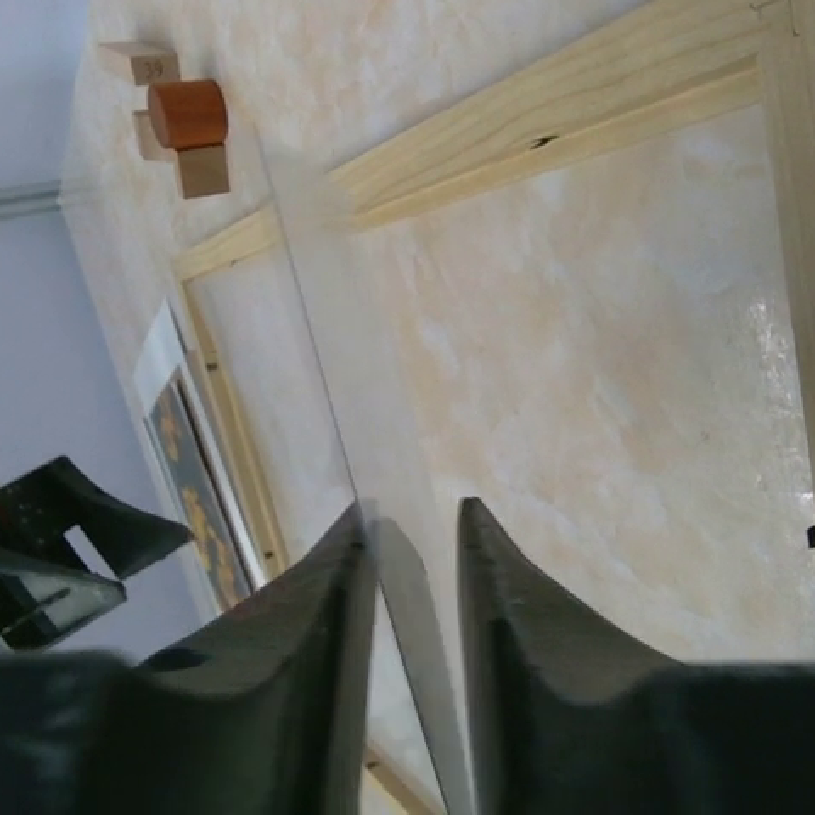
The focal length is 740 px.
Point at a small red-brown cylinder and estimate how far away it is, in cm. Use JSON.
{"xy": [184, 102], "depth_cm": 34.4}
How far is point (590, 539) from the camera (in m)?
0.21
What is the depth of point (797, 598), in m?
0.16
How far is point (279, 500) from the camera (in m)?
0.48
